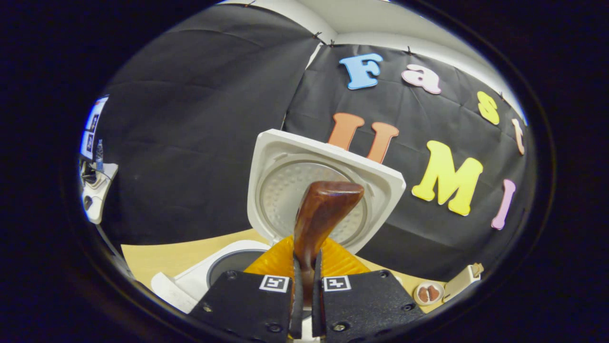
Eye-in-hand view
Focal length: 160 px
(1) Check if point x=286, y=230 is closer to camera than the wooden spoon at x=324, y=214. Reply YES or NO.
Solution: NO.
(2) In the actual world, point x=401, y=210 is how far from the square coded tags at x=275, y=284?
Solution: 660 mm or so.
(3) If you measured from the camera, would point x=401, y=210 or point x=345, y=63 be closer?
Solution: It looks like point x=401, y=210 is nearer.
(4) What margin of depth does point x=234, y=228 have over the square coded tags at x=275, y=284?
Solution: 820 mm farther.
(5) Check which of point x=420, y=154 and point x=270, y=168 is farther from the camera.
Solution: My answer is point x=420, y=154.
